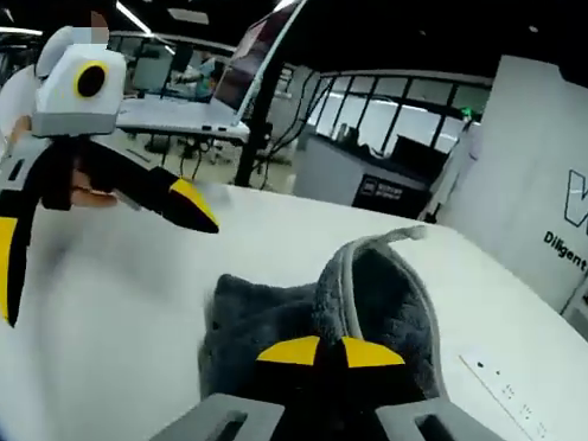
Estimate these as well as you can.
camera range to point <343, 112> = 17.4 feet.
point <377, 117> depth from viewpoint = 14.2 feet.
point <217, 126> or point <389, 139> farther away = Point <389, 139>.
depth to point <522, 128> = 5.0 feet.
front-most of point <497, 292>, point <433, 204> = Point <497, 292>.
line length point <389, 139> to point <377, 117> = 2.1 feet.
